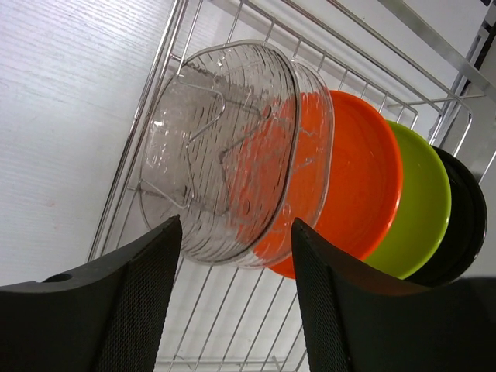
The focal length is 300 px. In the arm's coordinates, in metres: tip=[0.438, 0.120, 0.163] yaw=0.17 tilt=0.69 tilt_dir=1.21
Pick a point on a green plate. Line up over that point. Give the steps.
Green plate: at (419, 226)
Going straight down, the gripper lands at: (180, 164)
Gap right in the picture ≈ 0.162 m
Gap up in the picture ≈ -0.037 m
Picture right, in the arm's axes = (cos(yaw), sin(yaw)) = (cos(0.17), sin(0.17)) = (0.986, 0.169)
Picture up, in the arm's axes = (-sin(yaw), cos(yaw)) = (-0.169, 0.986)
Move = gap right × picture right + gap up × picture up = 0.162 × (0.986, 0.169) + (-0.037) × (-0.169, 0.986) = (0.166, -0.009) m
Goal = tip + move = (0.438, 0.120) + (0.166, -0.009) = (0.604, 0.111) m
Distance to move = √(0.166² + (-0.009)²) = 0.166 m
Lined up to begin with (within 0.02 m)? 0.166 ≥ 0.02, so no
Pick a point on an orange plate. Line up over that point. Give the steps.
Orange plate: at (366, 182)
Going straight down, the gripper lands at: (180, 164)
Gap right in the picture ≈ 0.108 m
Gap up in the picture ≈ 0.003 m
Picture right, in the arm's axes = (cos(yaw), sin(yaw)) = (cos(0.17), sin(0.17)) = (0.986, 0.169)
Picture up, in the arm's axes = (-sin(yaw), cos(yaw)) = (-0.169, 0.986)
Move = gap right × picture right + gap up × picture up = 0.108 × (0.986, 0.169) + 0.003 × (-0.169, 0.986) = (0.106, 0.021) m
Goal = tip + move = (0.438, 0.120) + (0.106, 0.021) = (0.544, 0.141) m
Distance to move = √(0.106² + 0.021²) = 0.108 m
Lined up to begin with (within 0.02 m)? 0.108 ≥ 0.02, so no
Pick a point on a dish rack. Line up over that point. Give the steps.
Dish rack: at (233, 321)
Going straight down, the gripper lands at: (180, 164)
Gap right in the picture ≈ 0.052 m
Gap up in the picture ≈ -0.198 m
Picture right, in the arm's axes = (cos(yaw), sin(yaw)) = (cos(0.17), sin(0.17)) = (0.986, 0.169)
Picture up, in the arm's axes = (-sin(yaw), cos(yaw)) = (-0.169, 0.986)
Move = gap right × picture right + gap up × picture up = 0.052 × (0.986, 0.169) + (-0.198) × (-0.169, 0.986) = (0.085, -0.186) m
Goal = tip + move = (0.438, 0.120) + (0.085, -0.186) = (0.523, -0.066) m
Distance to move = √(0.085² + (-0.186)²) = 0.205 m
Lined up to begin with (within 0.02 m)? 0.205 ≥ 0.02, so no
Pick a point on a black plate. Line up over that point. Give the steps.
Black plate: at (457, 252)
Going straight down, the gripper lands at: (180, 164)
Gap right in the picture ≈ 0.209 m
Gap up in the picture ≈ -0.067 m
Picture right, in the arm's axes = (cos(yaw), sin(yaw)) = (cos(0.17), sin(0.17)) = (0.986, 0.169)
Picture up, in the arm's axes = (-sin(yaw), cos(yaw)) = (-0.169, 0.986)
Move = gap right × picture right + gap up × picture up = 0.209 × (0.986, 0.169) + (-0.067) × (-0.169, 0.986) = (0.217, -0.031) m
Goal = tip + move = (0.438, 0.120) + (0.217, -0.031) = (0.655, 0.089) m
Distance to move = √(0.217² + (-0.031)²) = 0.219 m
Lined up to begin with (within 0.02 m)? 0.219 ≥ 0.02, so no
